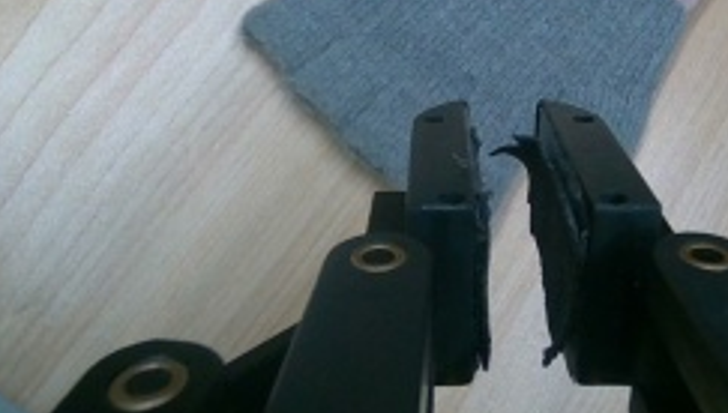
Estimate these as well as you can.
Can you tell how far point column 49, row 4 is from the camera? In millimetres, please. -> It's roughly 194 mm from the lens.
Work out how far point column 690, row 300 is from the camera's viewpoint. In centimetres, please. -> I'd say 6.4 cm.
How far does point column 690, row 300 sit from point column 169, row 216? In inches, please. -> Straight line: 5.7 in.
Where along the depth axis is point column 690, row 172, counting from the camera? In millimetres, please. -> 196 mm, roughly.
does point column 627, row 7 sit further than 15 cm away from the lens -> yes
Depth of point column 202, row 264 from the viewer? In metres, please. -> That's 0.180 m.
